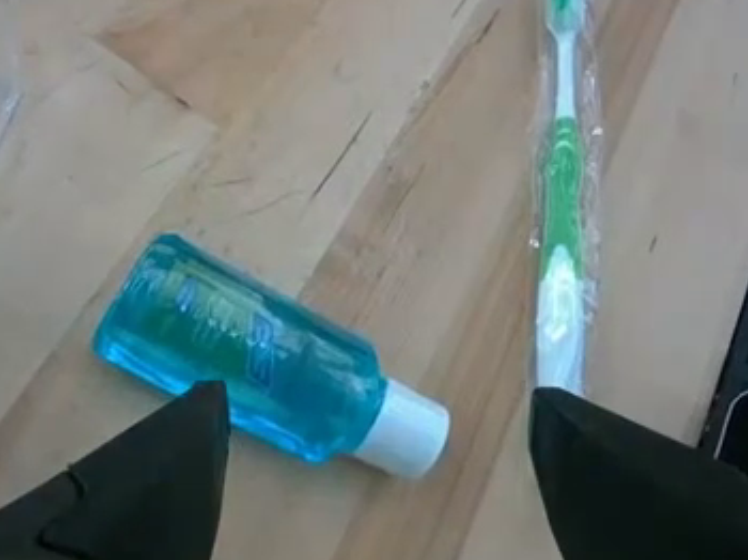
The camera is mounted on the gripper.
Is the small blue bottle @ [195, 325] less or more of a hazard to an arm working on the left side of the view than to one on the right?

more

Suppose the image is mirrored so that its top and bottom trade places. Is the small blue bottle @ [195, 325] then on the left or right side?

left

